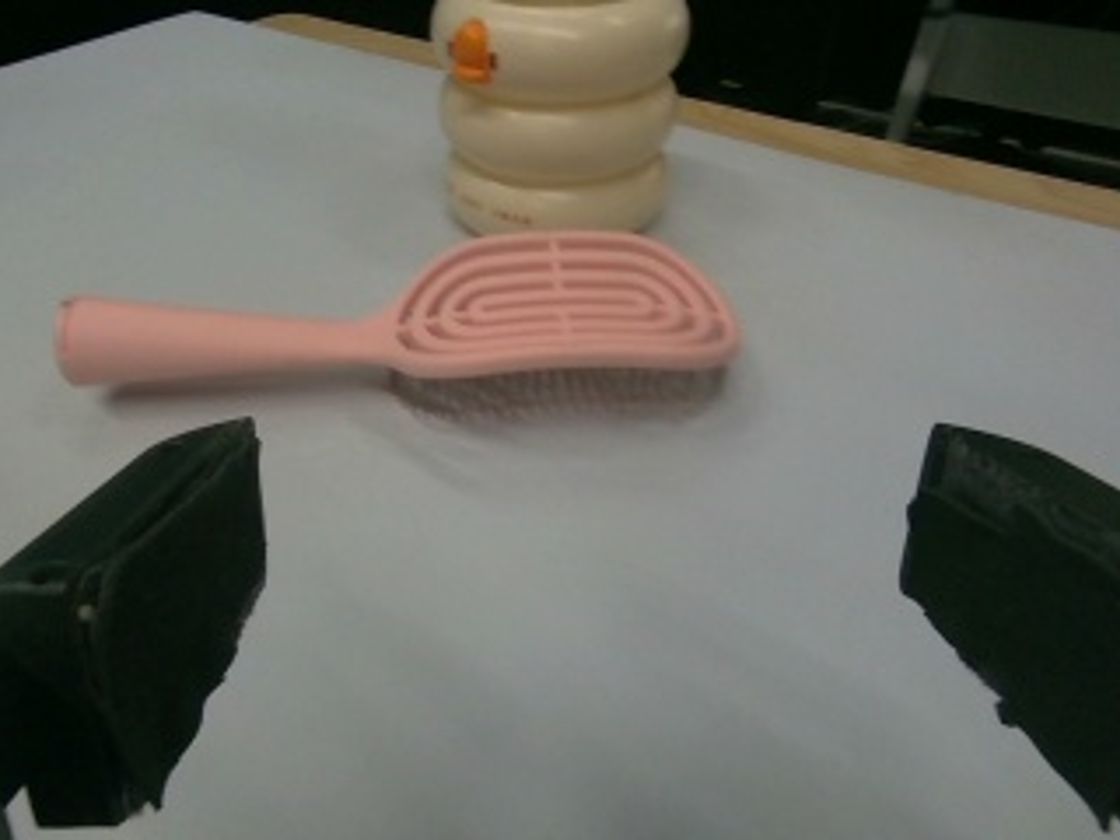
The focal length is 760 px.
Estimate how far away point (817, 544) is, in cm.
21.6
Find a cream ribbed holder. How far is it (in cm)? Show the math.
Location: (554, 92)
Edges: (442, 117), (673, 117)
Span in pixels = 673 - 442 = 231 px
Physical span ≈ 9.5 cm
Distance from the camera = focal length × physical span / span in pixels = 760 × 9.5 / 231 = 31.3 cm
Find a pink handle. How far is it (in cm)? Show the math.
Location: (127, 341)
Edges: (57, 341), (376, 341)
Span in pixels = 376 - 57 = 319 px
Physical span ≈ 10.1 cm
Distance from the camera = focal length × physical span / span in pixels = 760 × 10.1 / 319 = 24.1 cm
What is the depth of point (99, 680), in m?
0.060
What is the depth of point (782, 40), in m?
1.619
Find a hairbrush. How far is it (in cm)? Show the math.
Location: (565, 320)
Edges: (57, 340), (728, 315)
Span in pixels = √((728 - 57)² + (340 - 315)²) = 671 px
Physical span ≈ 21.8 cm
Distance from the camera = focal length × physical span / span in pixels = 760 × 21.8 / 671 = 24.7 cm
